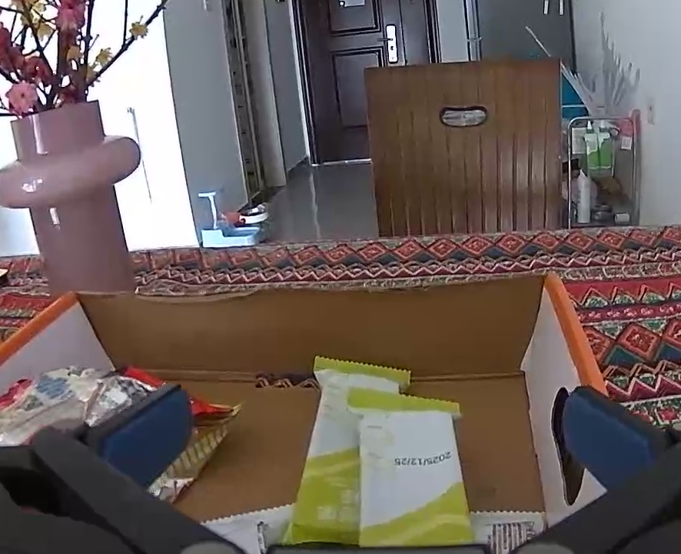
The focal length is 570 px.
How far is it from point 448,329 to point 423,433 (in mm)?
103

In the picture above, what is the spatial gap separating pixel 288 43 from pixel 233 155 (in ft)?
4.724

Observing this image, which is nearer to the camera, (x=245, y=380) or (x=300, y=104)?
(x=245, y=380)

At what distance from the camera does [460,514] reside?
20.1 cm

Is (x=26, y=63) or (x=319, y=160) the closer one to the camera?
(x=26, y=63)

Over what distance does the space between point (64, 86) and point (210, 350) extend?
27.9cm

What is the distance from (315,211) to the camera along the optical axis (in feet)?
11.672

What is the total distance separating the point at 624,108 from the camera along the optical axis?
1887 mm

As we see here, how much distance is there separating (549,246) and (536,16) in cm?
257.1

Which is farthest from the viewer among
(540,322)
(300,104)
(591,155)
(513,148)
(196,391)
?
(300,104)

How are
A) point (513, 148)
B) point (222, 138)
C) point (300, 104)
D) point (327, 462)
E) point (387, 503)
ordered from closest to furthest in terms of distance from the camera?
1. point (387, 503)
2. point (327, 462)
3. point (513, 148)
4. point (222, 138)
5. point (300, 104)

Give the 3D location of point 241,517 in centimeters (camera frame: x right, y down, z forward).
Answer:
(-4.9, 11.7, 26.0)

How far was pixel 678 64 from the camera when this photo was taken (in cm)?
131.4

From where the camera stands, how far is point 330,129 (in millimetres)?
4759

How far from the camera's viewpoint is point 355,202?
3653mm

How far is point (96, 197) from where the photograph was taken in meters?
0.481

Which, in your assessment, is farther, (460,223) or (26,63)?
(460,223)

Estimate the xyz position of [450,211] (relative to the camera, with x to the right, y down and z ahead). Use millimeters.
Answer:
(222, -132, 1145)

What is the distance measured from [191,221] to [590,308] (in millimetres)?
2680

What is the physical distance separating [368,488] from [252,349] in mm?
173

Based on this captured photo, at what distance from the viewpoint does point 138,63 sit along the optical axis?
8.574 ft

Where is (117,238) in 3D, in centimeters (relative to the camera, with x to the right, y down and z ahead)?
(-21.2, -3.5, 51.5)

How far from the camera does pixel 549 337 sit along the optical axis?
0.967ft
